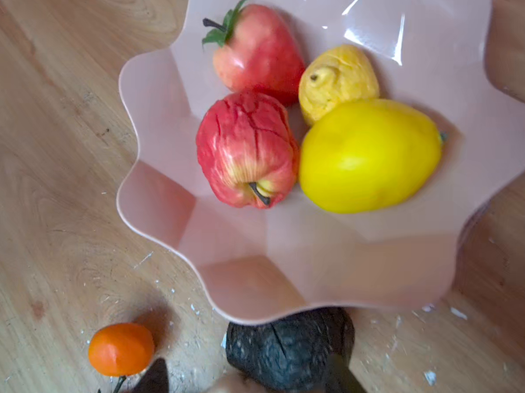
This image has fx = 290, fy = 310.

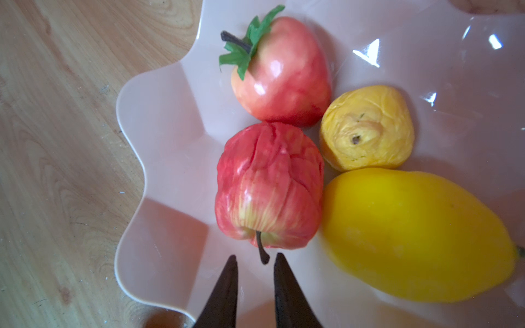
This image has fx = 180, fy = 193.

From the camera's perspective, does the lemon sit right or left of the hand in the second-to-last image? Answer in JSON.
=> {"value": "right"}
